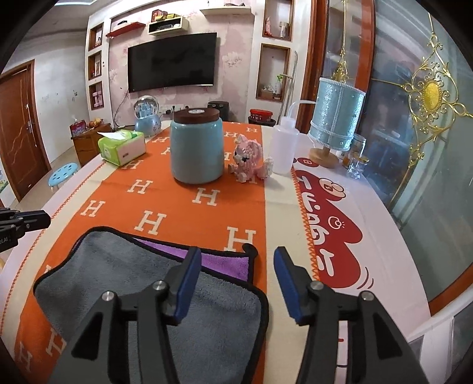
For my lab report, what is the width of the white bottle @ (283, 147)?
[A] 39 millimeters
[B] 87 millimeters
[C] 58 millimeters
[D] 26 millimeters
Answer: [C]
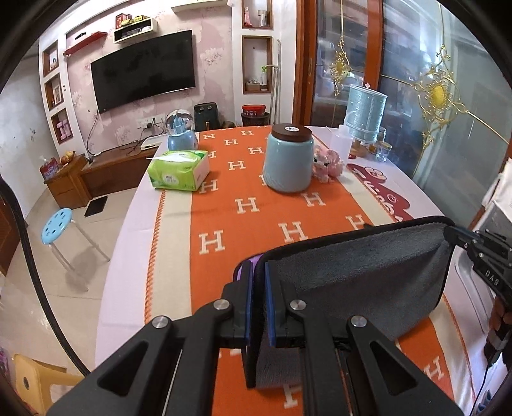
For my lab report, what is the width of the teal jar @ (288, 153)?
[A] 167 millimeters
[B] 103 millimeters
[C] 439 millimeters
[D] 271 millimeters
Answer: [B]
